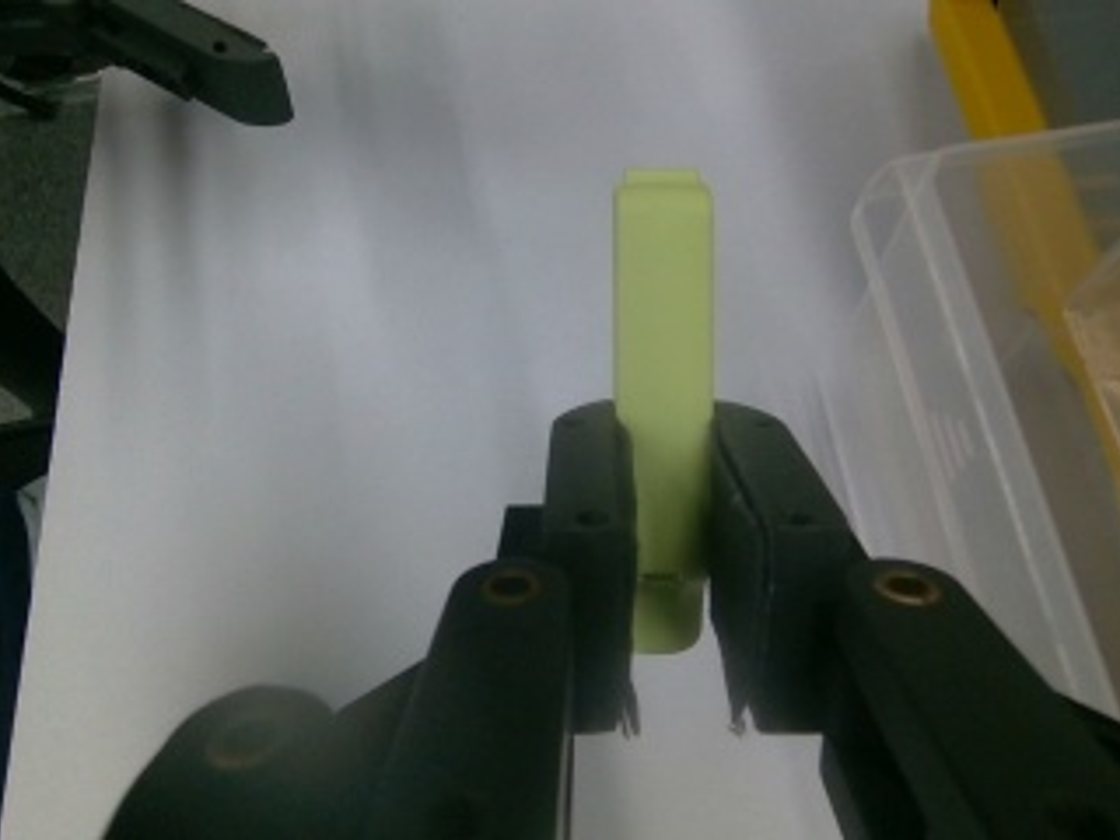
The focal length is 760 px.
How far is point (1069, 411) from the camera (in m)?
0.235
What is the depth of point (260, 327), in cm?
26.0
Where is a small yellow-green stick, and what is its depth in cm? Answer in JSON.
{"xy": [663, 204], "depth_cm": 8.5}
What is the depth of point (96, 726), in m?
0.218
